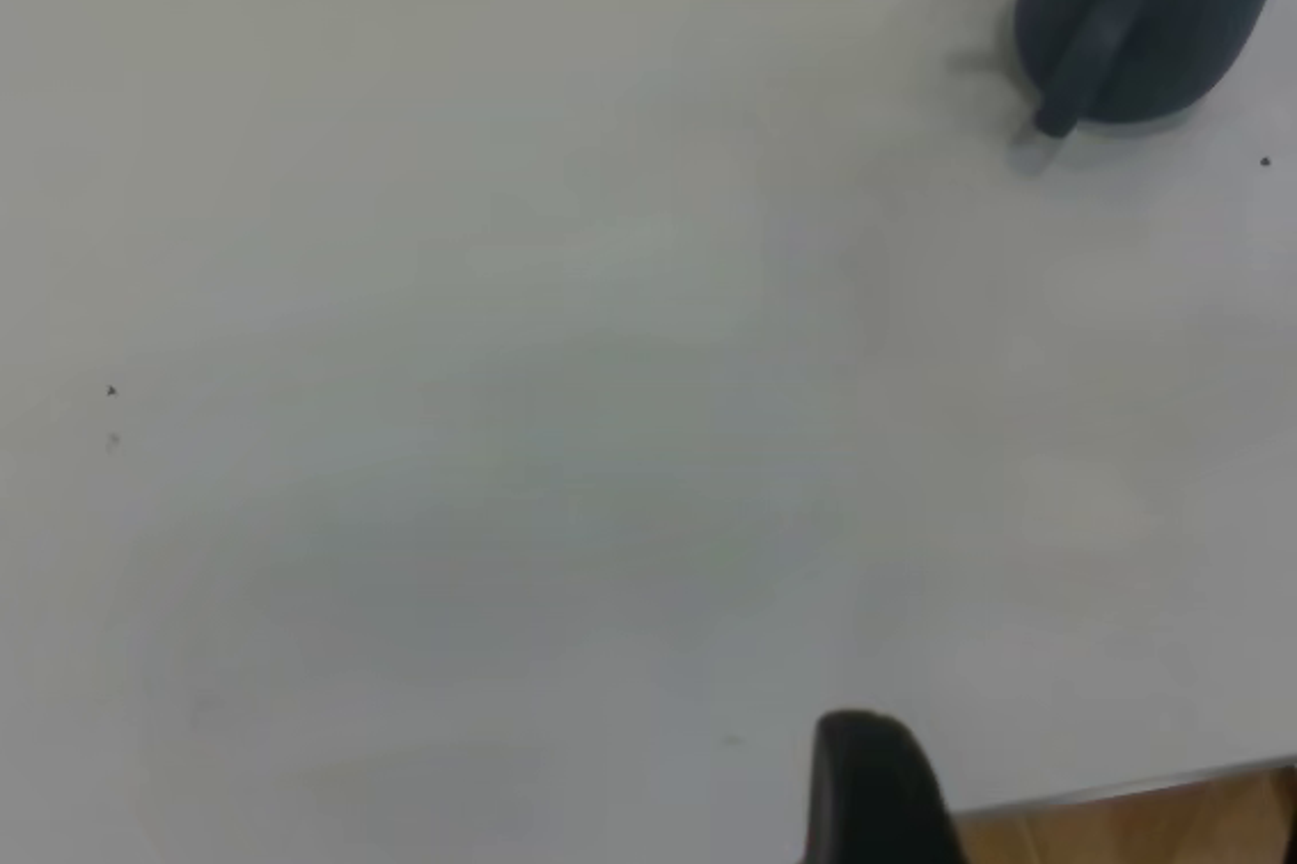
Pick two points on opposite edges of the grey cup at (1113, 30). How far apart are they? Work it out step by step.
True span ≈ 9.1 cm
Opposite edges: (1016, 30), (1250, 30)
Span in the image = 1250 - 1016 = 234 px
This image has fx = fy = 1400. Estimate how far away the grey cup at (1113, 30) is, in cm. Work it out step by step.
Distance = focal length · true span / span in the image = 1400 · 9.1 / 234 = 54.4 cm
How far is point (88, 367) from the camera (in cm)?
54.4
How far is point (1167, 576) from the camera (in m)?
0.516
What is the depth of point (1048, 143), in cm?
59.8
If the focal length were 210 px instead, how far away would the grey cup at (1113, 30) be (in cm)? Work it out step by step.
Distance = focal length · true span / span in the image = 210 · 9.1 / 234 = 8.2 cm
